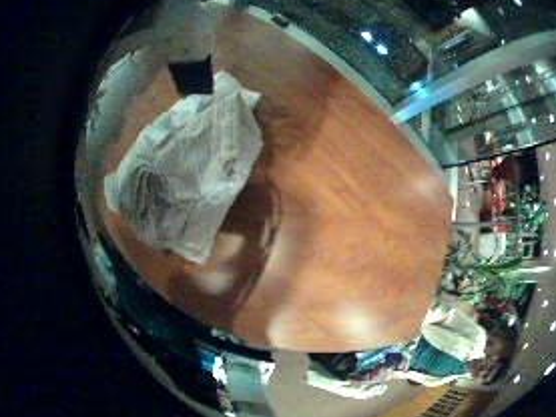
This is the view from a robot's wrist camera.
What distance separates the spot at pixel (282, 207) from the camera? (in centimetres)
25.7 centimetres.

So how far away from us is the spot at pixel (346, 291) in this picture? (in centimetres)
27.1 centimetres.

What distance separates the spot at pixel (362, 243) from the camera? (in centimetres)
27.5 centimetres.

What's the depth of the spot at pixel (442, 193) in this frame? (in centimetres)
31.7 centimetres.

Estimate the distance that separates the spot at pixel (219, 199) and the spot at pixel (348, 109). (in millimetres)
317 millimetres.

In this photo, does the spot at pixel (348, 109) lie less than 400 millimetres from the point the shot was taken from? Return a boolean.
True

